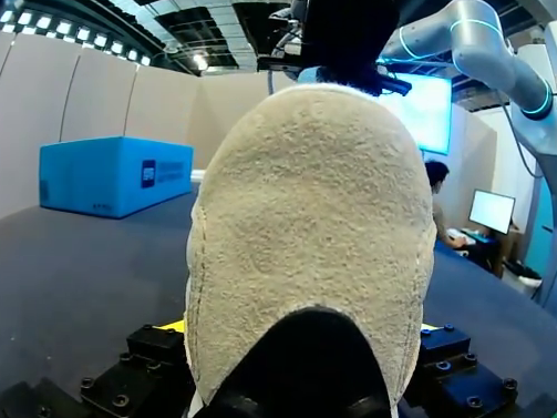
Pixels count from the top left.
The vector from the surface at (451, 160) to the surface at (432, 316) has a length of 2.39 m.
From the look of it, the surface at (163, 47) is 3.72 m from the camera.
Of the pair the surface at (432, 316) and the surface at (432, 154), the one farther out is the surface at (432, 154).
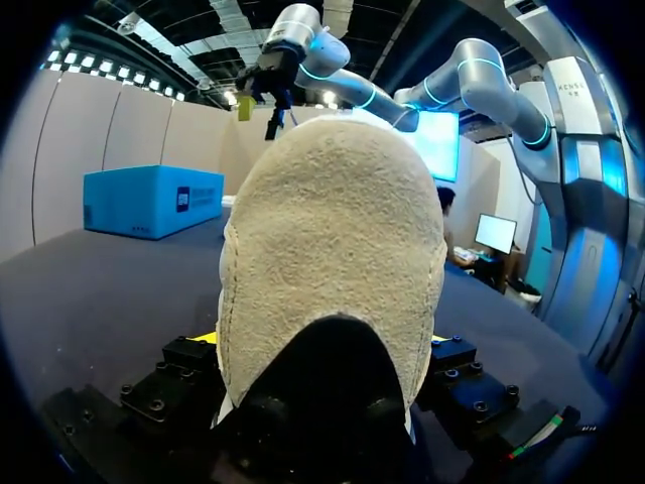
The vector from the surface at (283, 165) to the surface at (407, 172) has a length of 0.04 m.
From the look of it, the surface at (407, 172) is 0.06 m from the camera.
Of the pair the surface at (449, 335) and the surface at (235, 122), the one farther out is the surface at (235, 122).
